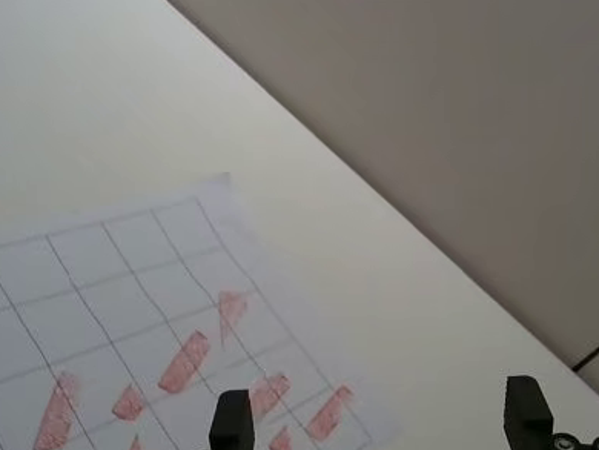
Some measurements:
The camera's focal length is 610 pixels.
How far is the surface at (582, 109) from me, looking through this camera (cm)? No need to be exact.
~37cm
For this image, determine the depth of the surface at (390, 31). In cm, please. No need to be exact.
~44cm
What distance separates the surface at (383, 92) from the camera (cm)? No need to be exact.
~46cm
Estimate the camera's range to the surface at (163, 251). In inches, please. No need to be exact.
~14in
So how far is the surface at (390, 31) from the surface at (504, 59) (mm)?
~92mm
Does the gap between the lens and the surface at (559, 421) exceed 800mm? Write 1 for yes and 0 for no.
0
